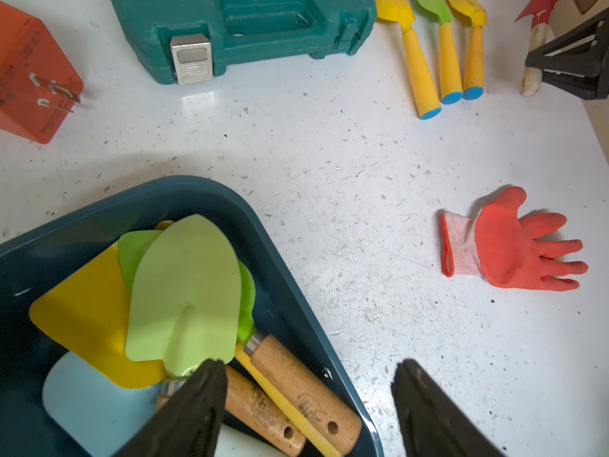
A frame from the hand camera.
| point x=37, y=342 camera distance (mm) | 173 |
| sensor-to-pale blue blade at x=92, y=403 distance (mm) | 167 |
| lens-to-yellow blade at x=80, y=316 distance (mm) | 157 |
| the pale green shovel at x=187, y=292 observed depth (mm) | 183 |
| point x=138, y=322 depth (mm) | 174 |
